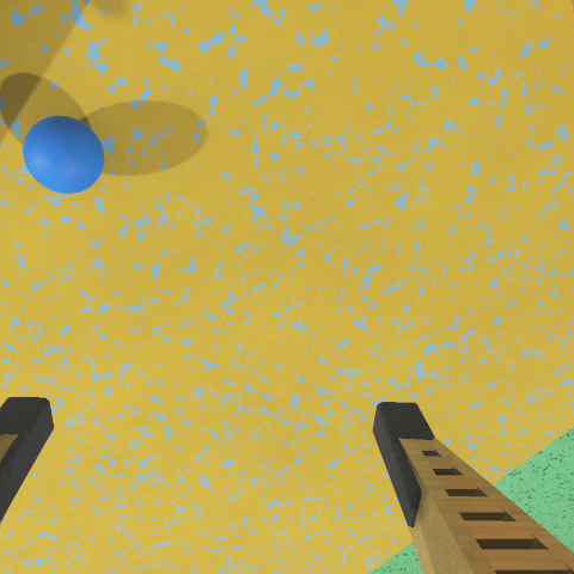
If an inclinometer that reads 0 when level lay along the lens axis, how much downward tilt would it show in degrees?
61
